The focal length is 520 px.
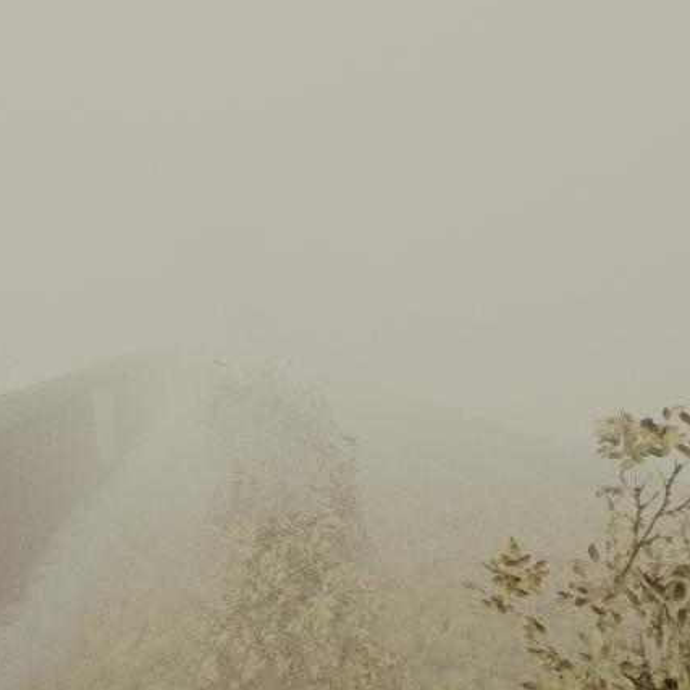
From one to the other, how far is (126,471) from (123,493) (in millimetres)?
2946

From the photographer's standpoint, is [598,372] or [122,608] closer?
[122,608]

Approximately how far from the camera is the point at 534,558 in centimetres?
1527

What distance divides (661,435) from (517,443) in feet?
81.6

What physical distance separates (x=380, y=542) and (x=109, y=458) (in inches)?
502

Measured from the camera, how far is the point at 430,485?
21.2 m

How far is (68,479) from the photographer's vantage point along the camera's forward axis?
15.5 meters

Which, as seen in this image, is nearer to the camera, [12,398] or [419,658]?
[419,658]

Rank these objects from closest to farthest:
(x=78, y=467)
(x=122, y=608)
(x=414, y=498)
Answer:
1. (x=122, y=608)
2. (x=78, y=467)
3. (x=414, y=498)

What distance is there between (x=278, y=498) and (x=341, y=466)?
4.02 meters

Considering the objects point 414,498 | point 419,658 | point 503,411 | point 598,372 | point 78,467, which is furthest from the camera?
point 598,372

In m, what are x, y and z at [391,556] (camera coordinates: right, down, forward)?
(1.29, 6.16, 15.10)

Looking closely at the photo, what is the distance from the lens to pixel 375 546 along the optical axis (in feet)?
54.5

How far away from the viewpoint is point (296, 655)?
986 cm

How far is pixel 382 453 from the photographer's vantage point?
2573cm

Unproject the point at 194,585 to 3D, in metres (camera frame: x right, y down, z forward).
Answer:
(-4.07, 6.54, 13.39)

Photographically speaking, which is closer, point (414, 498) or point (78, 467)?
point (78, 467)

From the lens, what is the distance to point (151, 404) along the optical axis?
1183 inches
